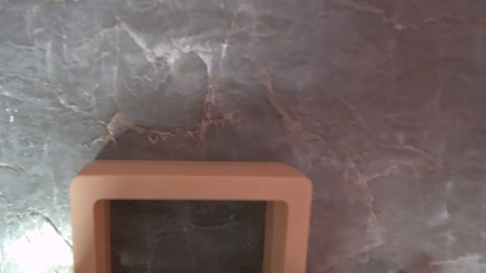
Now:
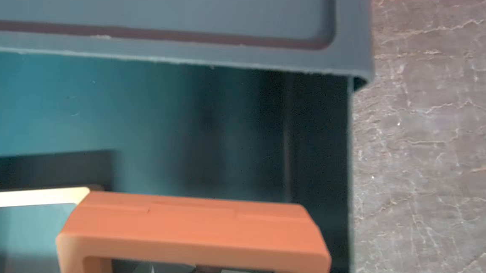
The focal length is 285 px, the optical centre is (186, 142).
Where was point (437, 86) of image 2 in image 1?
out of view
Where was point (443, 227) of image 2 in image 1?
out of view
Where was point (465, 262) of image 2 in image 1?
out of view
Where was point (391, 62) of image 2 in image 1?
out of view
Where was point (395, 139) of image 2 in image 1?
out of view
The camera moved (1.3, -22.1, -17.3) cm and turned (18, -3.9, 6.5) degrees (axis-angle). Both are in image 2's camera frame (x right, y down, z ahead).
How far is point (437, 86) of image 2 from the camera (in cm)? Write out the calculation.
Match in image 1: out of view, so can't triangulate
Depth by eye ≈ 31.7 cm
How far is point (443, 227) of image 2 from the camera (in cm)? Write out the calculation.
Match in image 1: out of view, so can't triangulate
Depth by eye ≈ 29.1 cm
